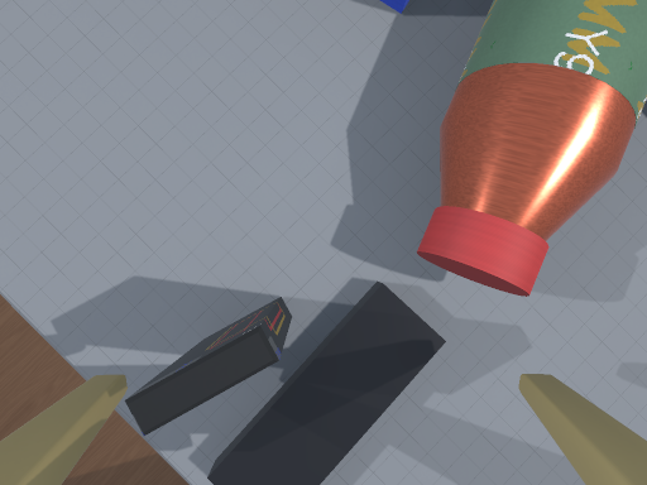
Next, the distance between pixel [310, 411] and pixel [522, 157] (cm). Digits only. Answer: 9
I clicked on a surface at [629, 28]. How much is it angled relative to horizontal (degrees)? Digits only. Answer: 9
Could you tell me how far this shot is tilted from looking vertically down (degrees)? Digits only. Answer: 3
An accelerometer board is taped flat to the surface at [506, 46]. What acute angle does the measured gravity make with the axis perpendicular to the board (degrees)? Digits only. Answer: 54
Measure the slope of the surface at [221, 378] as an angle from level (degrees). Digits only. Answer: 0
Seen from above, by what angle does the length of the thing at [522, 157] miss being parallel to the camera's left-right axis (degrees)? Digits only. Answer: 67
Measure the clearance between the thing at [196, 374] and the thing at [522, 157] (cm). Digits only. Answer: 4
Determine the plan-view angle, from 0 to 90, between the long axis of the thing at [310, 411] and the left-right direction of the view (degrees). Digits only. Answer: 47
